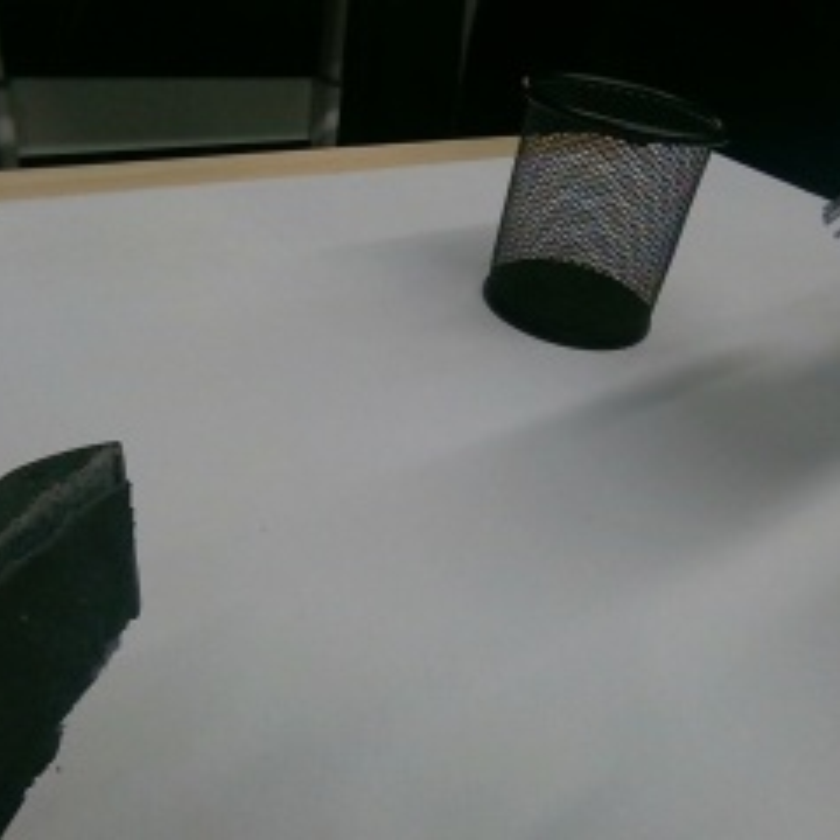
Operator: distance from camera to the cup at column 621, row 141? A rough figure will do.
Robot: About 29 centimetres.
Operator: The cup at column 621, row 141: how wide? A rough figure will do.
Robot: Just about 8 centimetres.
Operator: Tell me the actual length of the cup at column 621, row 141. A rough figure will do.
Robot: 12 centimetres or so.
